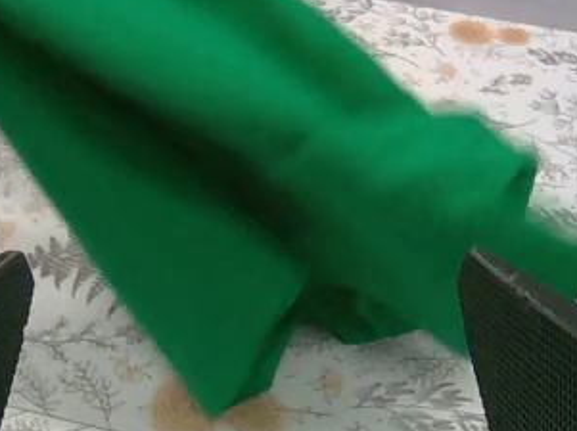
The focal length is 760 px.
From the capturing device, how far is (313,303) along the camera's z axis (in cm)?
48.3

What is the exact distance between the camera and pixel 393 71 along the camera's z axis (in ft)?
2.198

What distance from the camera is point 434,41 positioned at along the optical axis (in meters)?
0.702

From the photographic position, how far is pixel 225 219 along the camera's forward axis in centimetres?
36.9

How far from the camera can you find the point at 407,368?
473 mm

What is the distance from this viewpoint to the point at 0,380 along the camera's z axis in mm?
131

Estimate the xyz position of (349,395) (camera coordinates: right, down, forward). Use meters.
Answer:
(0.036, 0.107, 0.460)

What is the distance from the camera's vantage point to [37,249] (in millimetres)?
523

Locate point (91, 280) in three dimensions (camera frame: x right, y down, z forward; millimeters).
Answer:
(-134, 44, 508)

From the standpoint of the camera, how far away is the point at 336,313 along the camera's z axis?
18.78 inches

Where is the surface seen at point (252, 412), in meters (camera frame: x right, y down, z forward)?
(-0.022, 0.116, 0.451)

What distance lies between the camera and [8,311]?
13.4 cm
